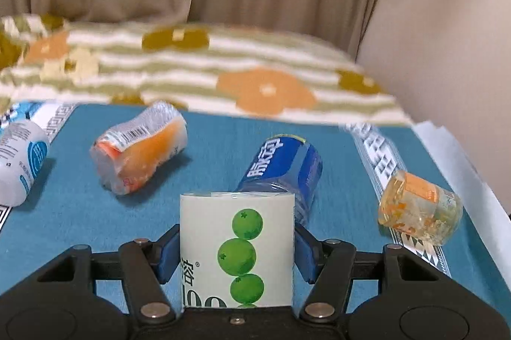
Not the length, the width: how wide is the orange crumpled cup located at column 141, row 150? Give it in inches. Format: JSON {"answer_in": 2.1}
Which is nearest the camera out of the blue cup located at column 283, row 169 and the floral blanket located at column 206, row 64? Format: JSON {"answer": "blue cup"}
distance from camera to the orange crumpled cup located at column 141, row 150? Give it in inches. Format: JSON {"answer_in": 9.0}
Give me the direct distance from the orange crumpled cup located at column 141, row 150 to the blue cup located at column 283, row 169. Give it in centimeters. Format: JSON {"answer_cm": 11.9}
